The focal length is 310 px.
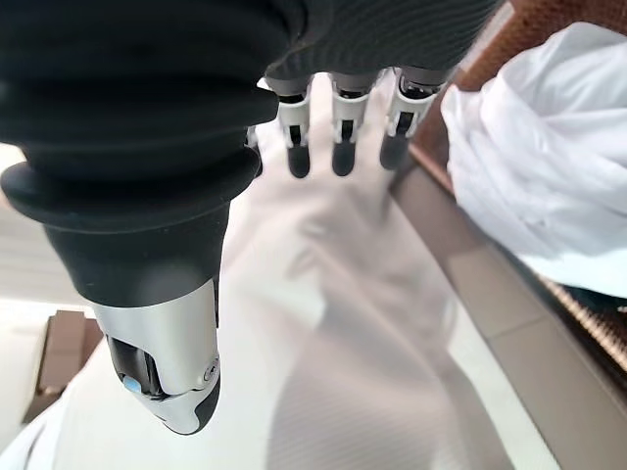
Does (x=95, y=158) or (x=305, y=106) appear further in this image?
(x=305, y=106)

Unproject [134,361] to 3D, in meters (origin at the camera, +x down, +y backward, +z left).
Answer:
(0.026, -0.073, 0.038)

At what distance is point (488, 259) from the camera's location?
355 millimetres

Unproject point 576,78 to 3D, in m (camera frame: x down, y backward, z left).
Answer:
(-0.166, -0.297, -0.267)

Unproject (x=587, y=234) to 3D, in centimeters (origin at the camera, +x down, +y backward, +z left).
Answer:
(-1.4, -26.7, -24.8)

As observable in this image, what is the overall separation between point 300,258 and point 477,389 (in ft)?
0.693

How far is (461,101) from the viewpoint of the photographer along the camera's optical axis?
0.366 metres

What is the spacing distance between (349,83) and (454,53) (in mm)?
48

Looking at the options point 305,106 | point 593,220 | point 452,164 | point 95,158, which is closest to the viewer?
point 95,158

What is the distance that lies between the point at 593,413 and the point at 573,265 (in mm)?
128

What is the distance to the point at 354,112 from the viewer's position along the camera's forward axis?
148mm

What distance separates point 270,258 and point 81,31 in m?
0.291

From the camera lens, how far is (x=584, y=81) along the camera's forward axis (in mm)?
292

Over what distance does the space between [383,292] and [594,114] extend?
0.839ft

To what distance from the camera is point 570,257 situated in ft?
0.911

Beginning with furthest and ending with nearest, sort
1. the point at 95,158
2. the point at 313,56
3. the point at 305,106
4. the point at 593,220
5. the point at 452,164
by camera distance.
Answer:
the point at 452,164, the point at 593,220, the point at 305,106, the point at 313,56, the point at 95,158

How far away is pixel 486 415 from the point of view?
28.3 centimetres

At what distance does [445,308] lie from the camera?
0.342 metres

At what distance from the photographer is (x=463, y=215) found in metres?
0.389

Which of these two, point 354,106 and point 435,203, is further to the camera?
point 435,203

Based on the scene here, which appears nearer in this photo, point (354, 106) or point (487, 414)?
point (354, 106)

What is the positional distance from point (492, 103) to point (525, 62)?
6.3 cm

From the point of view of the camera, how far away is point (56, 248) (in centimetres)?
6.1
